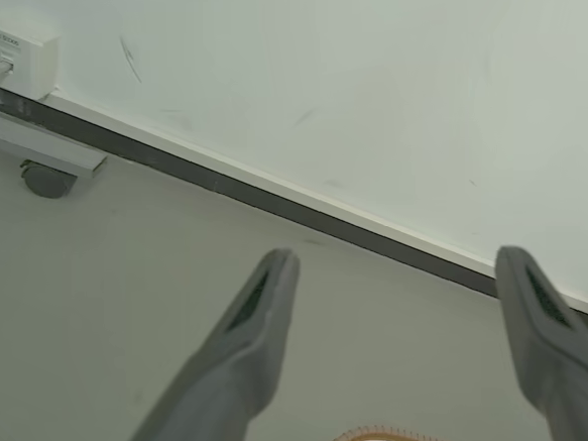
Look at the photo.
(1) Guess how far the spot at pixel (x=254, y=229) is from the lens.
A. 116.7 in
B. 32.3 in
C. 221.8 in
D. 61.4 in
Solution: B
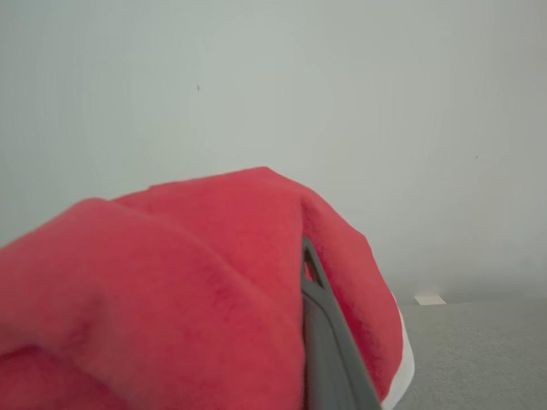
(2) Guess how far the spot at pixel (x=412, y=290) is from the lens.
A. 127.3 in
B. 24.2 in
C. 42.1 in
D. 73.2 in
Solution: B
